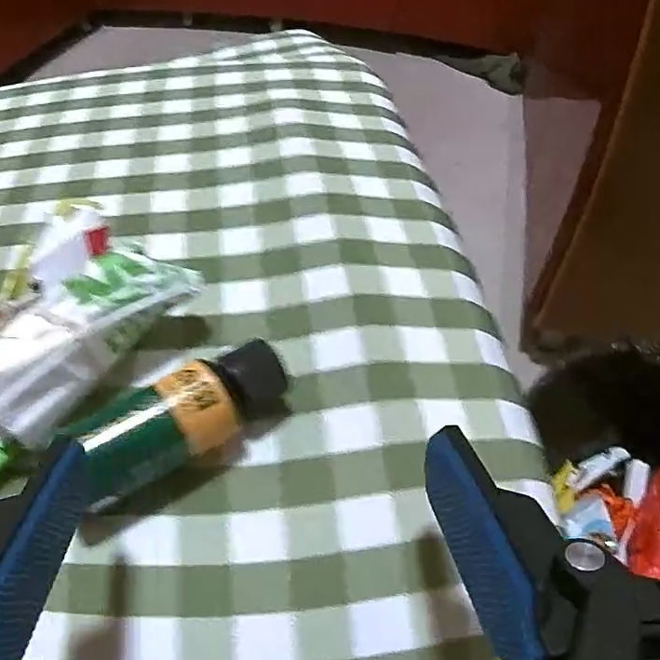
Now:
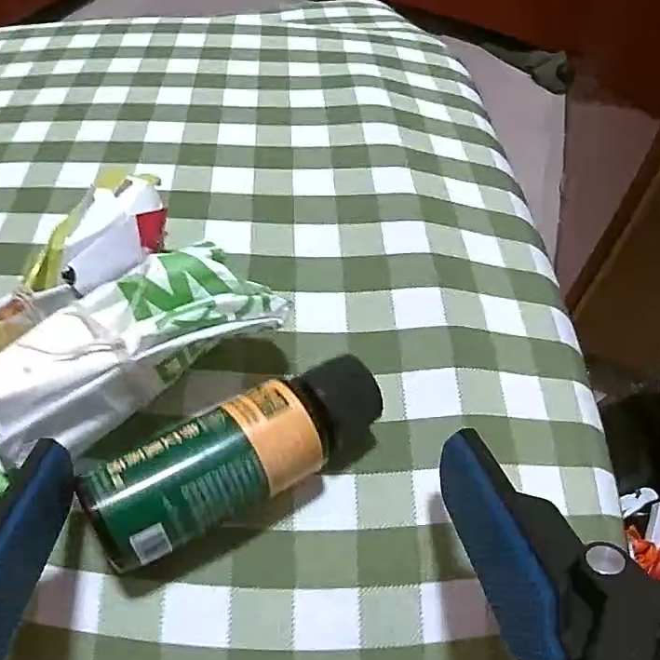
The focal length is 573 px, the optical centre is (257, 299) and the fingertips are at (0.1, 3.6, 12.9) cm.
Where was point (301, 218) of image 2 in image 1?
[227, 224]
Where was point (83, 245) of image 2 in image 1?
[44, 261]
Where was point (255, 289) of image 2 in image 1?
[171, 268]
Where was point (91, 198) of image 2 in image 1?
[49, 225]
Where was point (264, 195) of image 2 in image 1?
[197, 210]
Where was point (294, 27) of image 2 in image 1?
[223, 64]
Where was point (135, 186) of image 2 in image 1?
[82, 211]
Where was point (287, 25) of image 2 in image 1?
[217, 64]
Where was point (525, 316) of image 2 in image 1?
[427, 282]
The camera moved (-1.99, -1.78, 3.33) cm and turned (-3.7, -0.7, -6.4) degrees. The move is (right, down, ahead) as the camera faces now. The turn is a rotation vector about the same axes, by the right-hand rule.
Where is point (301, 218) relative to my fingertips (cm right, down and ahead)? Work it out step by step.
Same point in image 1: (227, 224)
Lens distortion: small
With the camera's turn undone = (227, 224) rotated by (3.7, 0.7, 6.4) degrees = (244, 184)
Shift in x = 244 - 301 = -57 px
Pixels from centre = 244 - 257 = -13 px
Depth = (focal length × move right - pixels from centre × move ahead) / shift = (573 × (-1.99) - (-13) × 3.33) / (-57) = (-1140.27 - (-43.29)) / (-57) = -1096.98 / (-57) = 19.2 cm
Right of the camera = (x - centre x) × depth / focal length = (301 - 257) × 19.2 / 573 = 1.5 cm
Down from the camera = (y - centre y) × depth / focal length = (218 - 299) × 19.2 / 573 = -2.7 cm
Offset = (right, down, depth) - fingertips = (1.5, -2.7, 19.2) - (0.1, 3.6, 12.9) = (1.4, -6.3, 6.3) cm
Between the fingers? no
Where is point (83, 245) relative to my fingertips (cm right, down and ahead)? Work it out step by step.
Same point in image 1: (44, 261)
Lens distortion: small
With the camera's turn undone = (44, 261) rotated by (3.7, 0.7, 6.4) degrees = (58, 201)
Shift in y = 201 - 245 = -44 px
Pixels from centre = 201 - 299 = -98 px
Depth = (focal length × move down - pixels from centre × move ahead) / shift = (573 × (-1.78) - (-98) × 3.33) / (-44) = (-1019.94 - (-326.34)) / (-44) = -693.6 / (-44) = 15.8 cm
Right of the camera ≈ -5.0 cm
Down from the camera ≈ -1.5 cm
Offset = (right, down, depth) - fingertips = (-5.0, -1.5, 15.8) - (0.1, 3.6, 12.9) = (-5.1, -5.1, 2.9) cm
Between the fingers? no
